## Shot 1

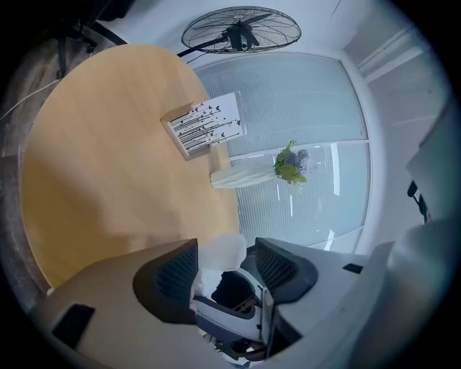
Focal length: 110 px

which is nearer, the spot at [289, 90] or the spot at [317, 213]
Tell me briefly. The spot at [289, 90], it seems.
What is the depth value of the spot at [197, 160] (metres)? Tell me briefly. Looks like 0.29 m.
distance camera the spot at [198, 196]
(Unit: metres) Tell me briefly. 0.26 m from the camera.
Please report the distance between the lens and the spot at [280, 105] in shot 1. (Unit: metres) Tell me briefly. The camera is 0.82 m from the spot at [280, 105] in shot 1.
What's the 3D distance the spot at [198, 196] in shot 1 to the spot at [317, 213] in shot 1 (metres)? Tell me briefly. Roughly 1.22 m in a straight line.
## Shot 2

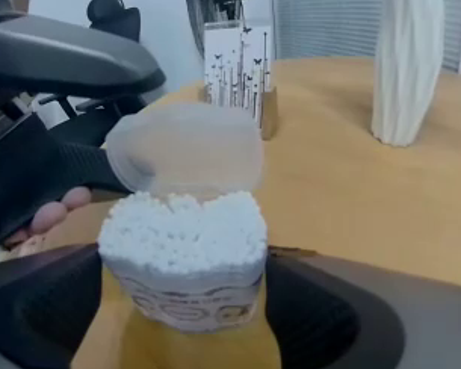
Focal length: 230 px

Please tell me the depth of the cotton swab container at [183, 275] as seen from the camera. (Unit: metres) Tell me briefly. Depth: 0.08 m.
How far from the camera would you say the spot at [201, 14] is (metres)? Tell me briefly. Around 1.00 m.
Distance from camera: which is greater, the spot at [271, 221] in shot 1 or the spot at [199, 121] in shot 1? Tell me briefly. I'd go with the spot at [271, 221] in shot 1.
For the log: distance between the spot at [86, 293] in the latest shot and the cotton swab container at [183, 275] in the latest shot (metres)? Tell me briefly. About 0.04 m apart.
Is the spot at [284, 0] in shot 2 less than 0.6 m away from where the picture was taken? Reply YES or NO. NO
